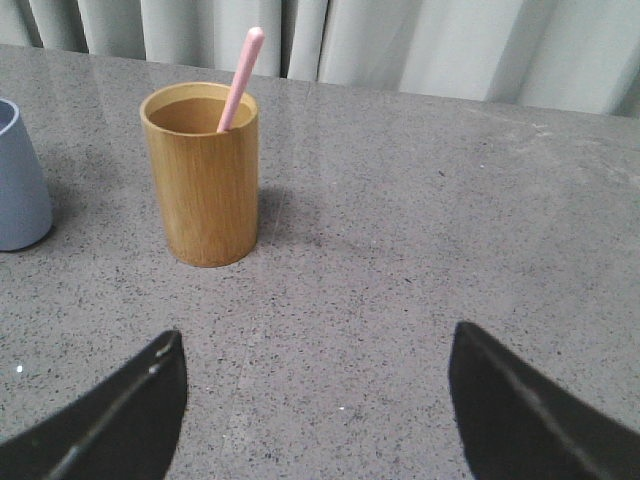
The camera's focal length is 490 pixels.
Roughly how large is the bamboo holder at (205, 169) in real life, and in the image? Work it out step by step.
True size ≈ 14.5 cm
Edges: (199, 82), (199, 265)
Size in pixels = 265 - 82 = 183 px
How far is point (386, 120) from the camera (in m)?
0.62
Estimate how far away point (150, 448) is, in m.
0.09
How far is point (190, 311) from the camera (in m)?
0.38
